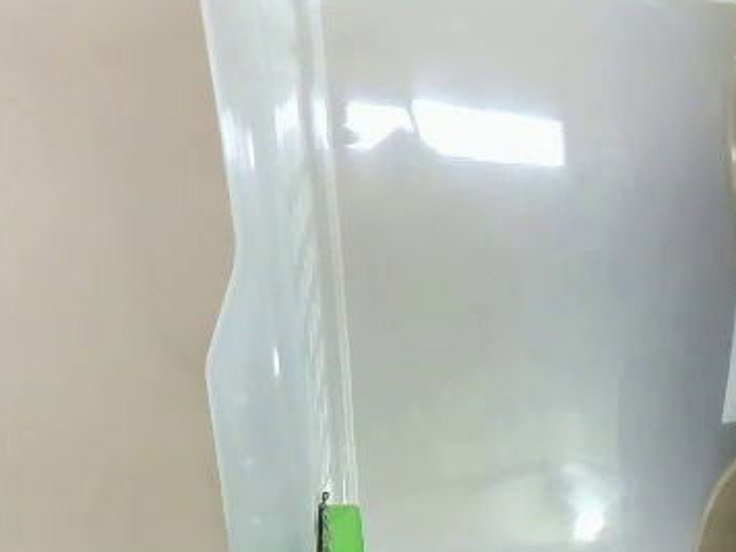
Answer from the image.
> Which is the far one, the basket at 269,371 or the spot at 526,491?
Probably the spot at 526,491.
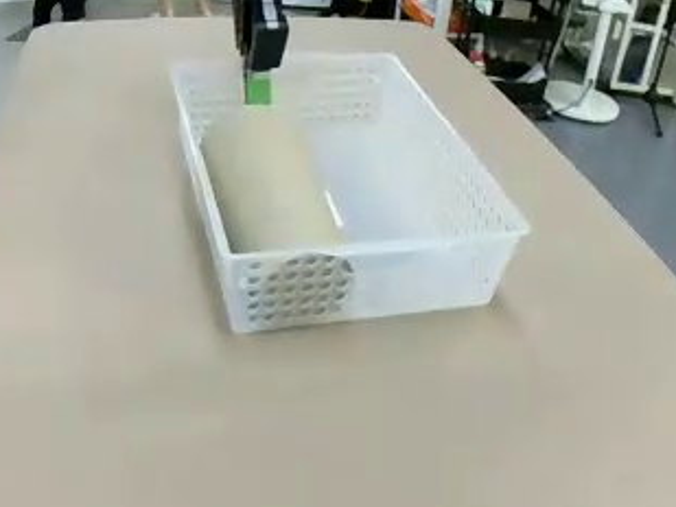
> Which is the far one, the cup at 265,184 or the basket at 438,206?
Probably the basket.
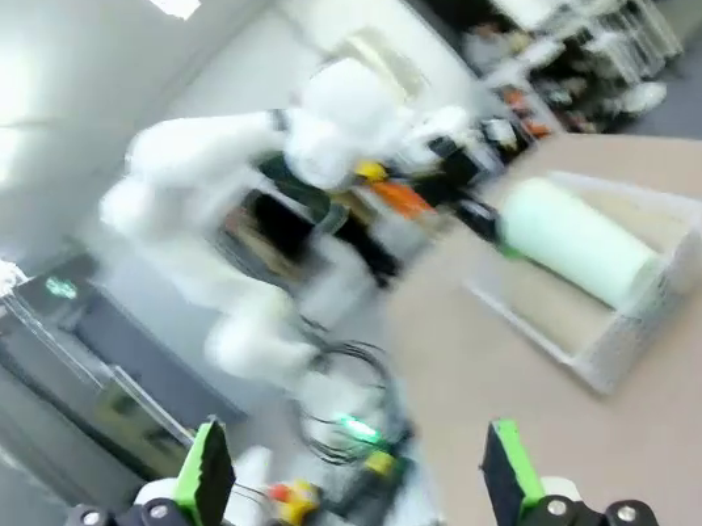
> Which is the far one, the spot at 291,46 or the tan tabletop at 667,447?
Probably the spot at 291,46.
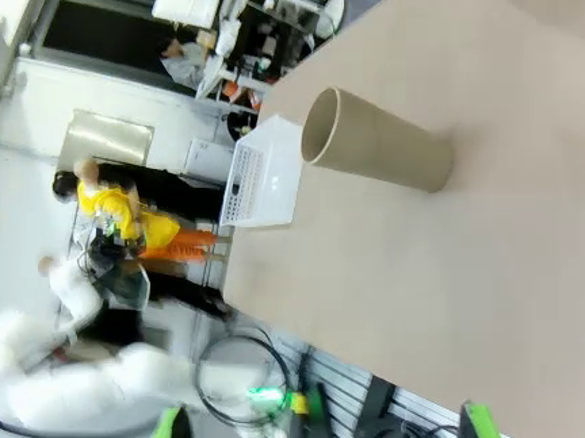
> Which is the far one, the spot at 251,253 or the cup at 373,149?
Probably the spot at 251,253.
